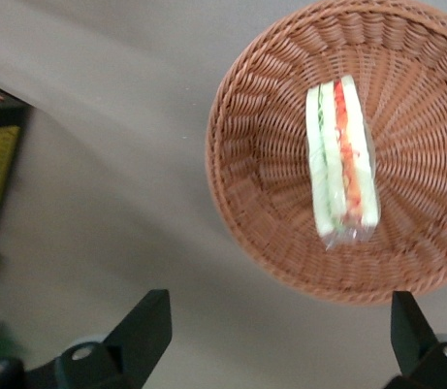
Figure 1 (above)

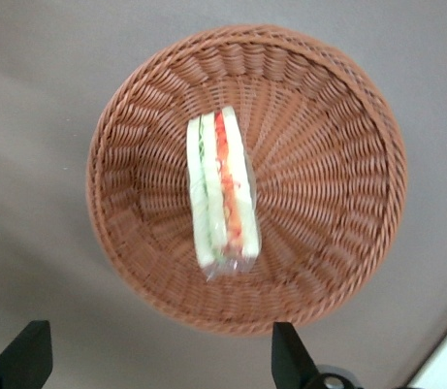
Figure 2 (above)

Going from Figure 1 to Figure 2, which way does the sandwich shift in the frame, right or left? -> Left.
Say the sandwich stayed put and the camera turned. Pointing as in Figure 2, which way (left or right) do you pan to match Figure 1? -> Left.
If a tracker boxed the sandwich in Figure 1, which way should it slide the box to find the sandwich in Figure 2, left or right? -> Left.
